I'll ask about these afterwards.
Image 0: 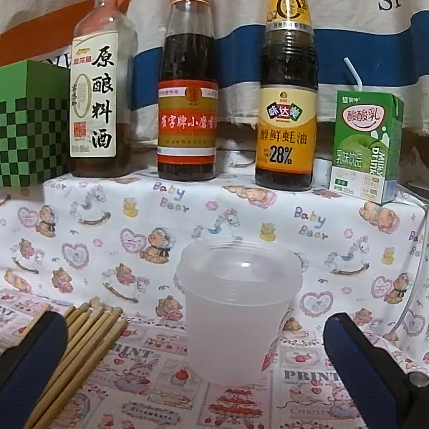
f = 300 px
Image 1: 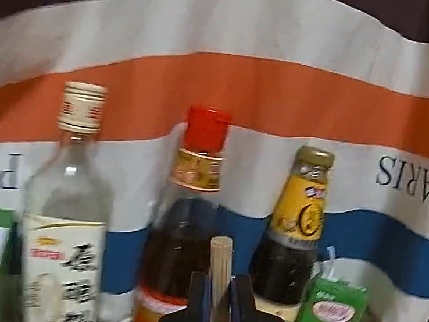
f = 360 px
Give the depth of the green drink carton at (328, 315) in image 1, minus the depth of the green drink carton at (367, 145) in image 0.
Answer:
11.6 centimetres
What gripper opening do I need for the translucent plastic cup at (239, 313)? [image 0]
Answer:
7.8 centimetres
